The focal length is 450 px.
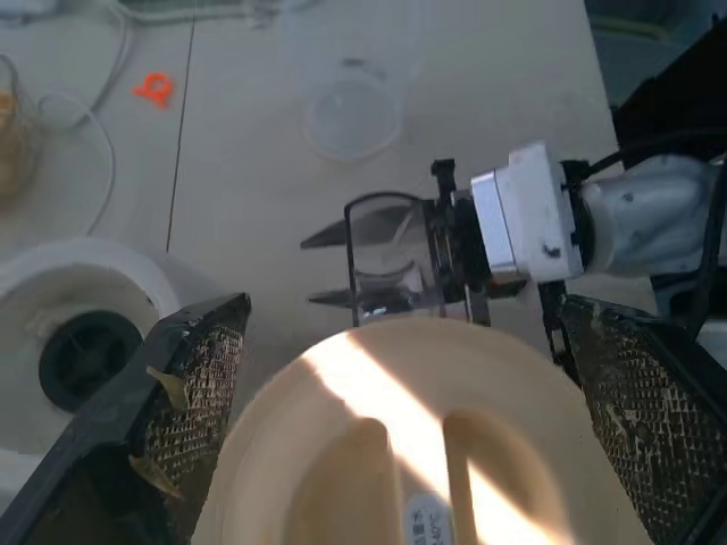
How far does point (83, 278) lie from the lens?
0.638 feet

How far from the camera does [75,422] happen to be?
0.194 ft

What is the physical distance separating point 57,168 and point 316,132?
21.8 centimetres

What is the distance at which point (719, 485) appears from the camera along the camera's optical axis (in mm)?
57

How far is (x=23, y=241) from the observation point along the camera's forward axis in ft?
1.15

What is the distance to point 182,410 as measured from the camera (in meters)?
0.07

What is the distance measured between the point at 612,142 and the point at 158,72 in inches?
16.18

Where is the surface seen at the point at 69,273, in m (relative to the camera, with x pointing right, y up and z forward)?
(-0.126, 0.001, 0.192)

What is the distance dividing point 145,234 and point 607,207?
0.32 m

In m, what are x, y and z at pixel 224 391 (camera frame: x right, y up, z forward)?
(-0.025, -0.022, 0.083)

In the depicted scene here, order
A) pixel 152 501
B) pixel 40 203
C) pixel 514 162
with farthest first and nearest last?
1. pixel 40 203
2. pixel 514 162
3. pixel 152 501

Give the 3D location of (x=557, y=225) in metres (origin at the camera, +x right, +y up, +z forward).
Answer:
(0.080, 0.021, 0.182)

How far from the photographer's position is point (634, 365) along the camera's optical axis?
0.07m

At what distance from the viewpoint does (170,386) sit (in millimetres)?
63

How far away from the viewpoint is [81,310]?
7.96 inches

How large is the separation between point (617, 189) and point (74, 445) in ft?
0.76

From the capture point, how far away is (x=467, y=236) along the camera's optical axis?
21.0 centimetres

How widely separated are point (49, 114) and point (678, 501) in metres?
0.48

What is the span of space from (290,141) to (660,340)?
0.36 metres

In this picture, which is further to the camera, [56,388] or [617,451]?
[56,388]

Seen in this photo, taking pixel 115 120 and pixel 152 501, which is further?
pixel 115 120

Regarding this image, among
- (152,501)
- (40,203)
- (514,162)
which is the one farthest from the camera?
(40,203)
